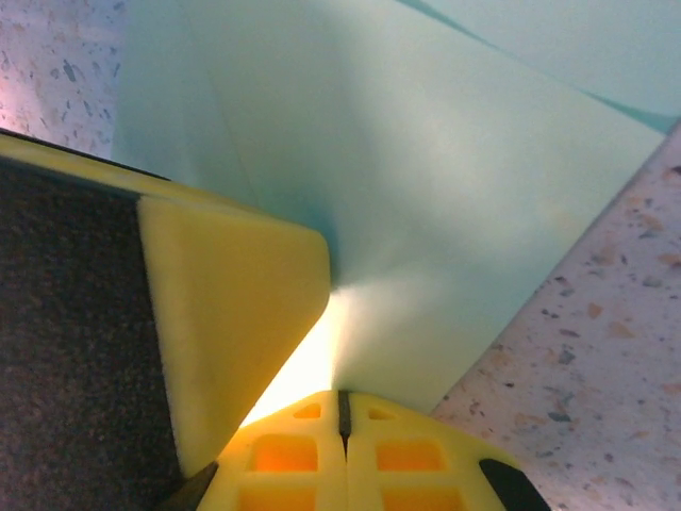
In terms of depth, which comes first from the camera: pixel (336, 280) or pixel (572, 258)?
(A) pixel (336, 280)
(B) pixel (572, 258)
(B) pixel (572, 258)
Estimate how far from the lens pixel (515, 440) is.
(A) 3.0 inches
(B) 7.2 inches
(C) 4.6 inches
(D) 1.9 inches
(A) 3.0 inches
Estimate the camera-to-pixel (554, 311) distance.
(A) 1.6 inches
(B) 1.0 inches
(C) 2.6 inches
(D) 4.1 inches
(C) 2.6 inches
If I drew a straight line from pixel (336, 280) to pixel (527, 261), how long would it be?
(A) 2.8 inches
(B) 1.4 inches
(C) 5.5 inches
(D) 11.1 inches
(B) 1.4 inches
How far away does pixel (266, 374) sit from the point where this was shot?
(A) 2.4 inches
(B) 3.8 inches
(A) 2.4 inches
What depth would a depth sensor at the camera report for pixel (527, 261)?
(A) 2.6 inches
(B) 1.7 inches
(A) 2.6 inches
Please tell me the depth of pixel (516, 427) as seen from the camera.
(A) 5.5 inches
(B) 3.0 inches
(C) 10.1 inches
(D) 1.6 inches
(B) 3.0 inches
